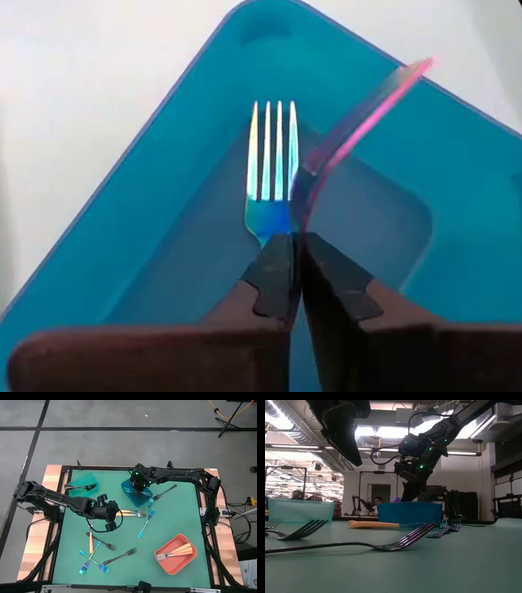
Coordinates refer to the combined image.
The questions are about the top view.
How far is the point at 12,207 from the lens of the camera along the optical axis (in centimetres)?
17.4

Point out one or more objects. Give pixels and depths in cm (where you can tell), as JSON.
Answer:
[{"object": "blue bin", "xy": [475, 271]}, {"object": "iridescent fork", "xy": [274, 173], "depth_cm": 16.6}]

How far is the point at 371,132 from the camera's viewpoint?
168mm

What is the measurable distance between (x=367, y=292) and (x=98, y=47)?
7.44 inches

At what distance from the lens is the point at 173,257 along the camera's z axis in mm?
167

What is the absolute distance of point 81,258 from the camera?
0.437ft

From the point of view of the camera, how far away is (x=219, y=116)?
6.20 inches

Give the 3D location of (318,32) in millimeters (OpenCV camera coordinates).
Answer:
(22, -62, 133)

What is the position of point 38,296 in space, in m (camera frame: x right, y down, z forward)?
(-0.078, 0.035, 0.122)

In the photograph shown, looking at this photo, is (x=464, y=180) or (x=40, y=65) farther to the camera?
(x=40, y=65)

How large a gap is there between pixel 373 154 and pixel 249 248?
7.6 cm

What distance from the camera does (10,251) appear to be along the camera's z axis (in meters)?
0.17

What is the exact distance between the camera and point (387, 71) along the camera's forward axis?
129 millimetres

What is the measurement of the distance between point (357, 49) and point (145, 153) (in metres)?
0.09

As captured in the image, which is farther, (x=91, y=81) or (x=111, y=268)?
(x=91, y=81)

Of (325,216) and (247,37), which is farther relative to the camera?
(325,216)

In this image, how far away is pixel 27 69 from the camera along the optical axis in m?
0.18
